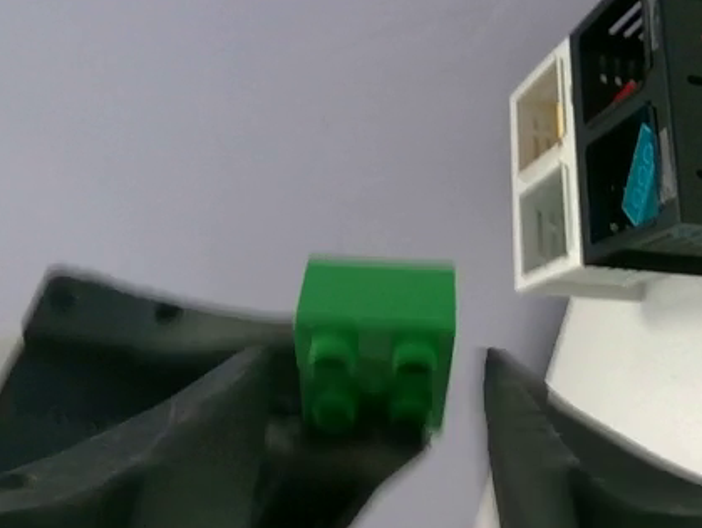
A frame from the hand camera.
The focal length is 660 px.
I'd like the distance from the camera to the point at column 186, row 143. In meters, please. 0.646 meters
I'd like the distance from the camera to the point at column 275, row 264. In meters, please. 0.707 meters
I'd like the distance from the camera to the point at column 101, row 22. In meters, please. 0.595 meters
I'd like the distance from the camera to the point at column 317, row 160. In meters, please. 0.669 meters
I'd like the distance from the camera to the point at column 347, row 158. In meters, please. 0.671 meters
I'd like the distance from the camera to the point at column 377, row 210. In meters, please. 0.697 meters
